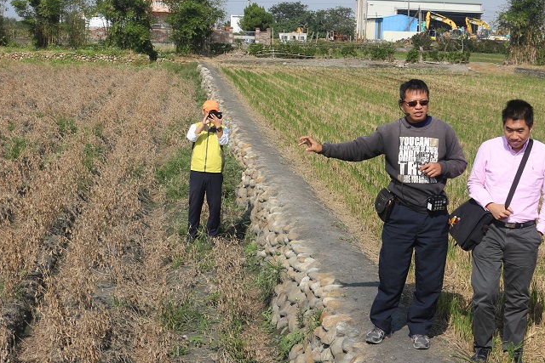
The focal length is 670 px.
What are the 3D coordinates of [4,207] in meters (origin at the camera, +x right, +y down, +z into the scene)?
(-3.47, 0.34, 8.85)

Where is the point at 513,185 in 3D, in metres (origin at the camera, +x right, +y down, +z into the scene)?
(1.48, 0.03, 4.10)

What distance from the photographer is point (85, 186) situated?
1059cm

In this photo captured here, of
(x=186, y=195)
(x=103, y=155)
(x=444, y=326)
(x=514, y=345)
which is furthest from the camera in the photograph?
(x=103, y=155)

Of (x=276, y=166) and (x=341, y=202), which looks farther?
(x=276, y=166)

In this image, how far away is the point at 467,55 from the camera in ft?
167

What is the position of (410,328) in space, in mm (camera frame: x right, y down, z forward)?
(934, 999, 4569)

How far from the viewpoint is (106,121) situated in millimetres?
16132

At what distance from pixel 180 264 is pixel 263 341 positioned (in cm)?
200

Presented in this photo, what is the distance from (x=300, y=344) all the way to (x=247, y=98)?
1771cm

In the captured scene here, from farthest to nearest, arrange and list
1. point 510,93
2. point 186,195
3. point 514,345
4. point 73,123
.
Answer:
point 510,93 > point 73,123 > point 186,195 > point 514,345

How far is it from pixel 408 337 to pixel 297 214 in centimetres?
355

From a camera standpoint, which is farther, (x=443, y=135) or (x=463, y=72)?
(x=463, y=72)

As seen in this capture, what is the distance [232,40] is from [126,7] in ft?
70.7

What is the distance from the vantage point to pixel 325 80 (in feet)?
108

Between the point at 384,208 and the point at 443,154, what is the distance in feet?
1.78

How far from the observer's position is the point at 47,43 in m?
47.3

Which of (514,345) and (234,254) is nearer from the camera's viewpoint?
(514,345)

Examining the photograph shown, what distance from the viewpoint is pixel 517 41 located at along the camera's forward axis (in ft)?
162

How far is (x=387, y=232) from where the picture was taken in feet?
14.8

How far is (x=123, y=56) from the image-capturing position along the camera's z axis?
42640mm

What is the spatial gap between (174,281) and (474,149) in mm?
8102

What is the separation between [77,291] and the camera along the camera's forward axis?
633cm
